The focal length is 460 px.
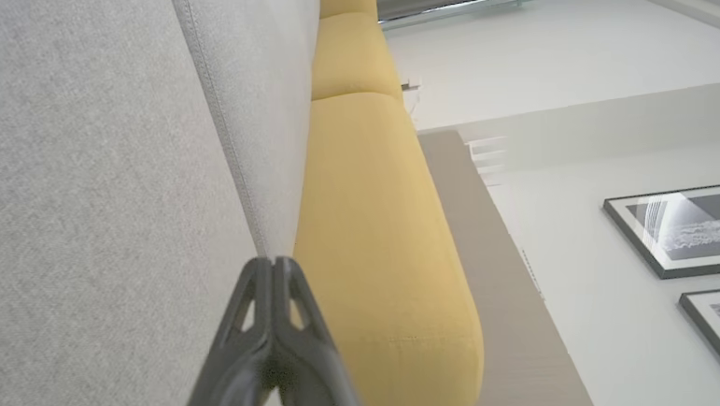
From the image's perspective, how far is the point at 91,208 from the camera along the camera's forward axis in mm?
193

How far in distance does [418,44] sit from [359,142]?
6.340 ft

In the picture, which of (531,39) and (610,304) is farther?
(531,39)

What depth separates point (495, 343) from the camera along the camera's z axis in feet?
3.662

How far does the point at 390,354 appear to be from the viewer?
0.789 meters

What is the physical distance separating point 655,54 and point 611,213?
1011 millimetres

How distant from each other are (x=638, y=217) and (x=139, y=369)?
196.4 centimetres

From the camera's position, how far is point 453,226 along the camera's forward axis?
150.5cm

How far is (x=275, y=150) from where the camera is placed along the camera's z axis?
0.734m

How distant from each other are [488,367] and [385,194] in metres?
0.453

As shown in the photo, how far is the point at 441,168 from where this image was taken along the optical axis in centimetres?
181.4

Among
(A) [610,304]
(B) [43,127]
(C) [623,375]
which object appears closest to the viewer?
(B) [43,127]

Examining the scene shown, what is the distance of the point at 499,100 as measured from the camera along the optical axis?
2.228 metres

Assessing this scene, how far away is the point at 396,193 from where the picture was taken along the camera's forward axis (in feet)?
3.680

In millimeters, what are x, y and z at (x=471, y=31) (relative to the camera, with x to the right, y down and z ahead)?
(688, -1090, 3152)

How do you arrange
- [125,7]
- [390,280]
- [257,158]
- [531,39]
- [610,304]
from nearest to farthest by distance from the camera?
1. [125,7]
2. [257,158]
3. [390,280]
4. [610,304]
5. [531,39]

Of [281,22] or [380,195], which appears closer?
[281,22]

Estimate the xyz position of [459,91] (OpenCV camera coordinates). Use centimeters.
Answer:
(46.9, -53.7, 237.1)

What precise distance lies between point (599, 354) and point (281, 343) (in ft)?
4.995

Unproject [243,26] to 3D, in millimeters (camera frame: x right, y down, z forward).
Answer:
(-165, -251, 642)

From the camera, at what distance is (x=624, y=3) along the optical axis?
10.380ft

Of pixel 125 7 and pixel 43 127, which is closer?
pixel 43 127

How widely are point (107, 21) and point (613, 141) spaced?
2.296 m
